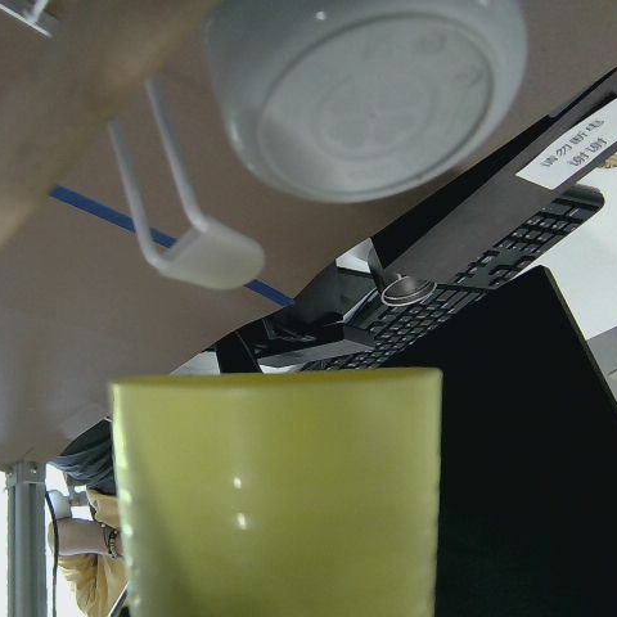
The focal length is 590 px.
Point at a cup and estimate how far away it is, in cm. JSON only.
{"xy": [279, 491], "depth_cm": 10.0}
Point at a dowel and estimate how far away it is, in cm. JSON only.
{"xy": [111, 44], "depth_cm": 7.4}
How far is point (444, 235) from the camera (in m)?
0.502
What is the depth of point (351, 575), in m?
0.104
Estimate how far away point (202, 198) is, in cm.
35.7
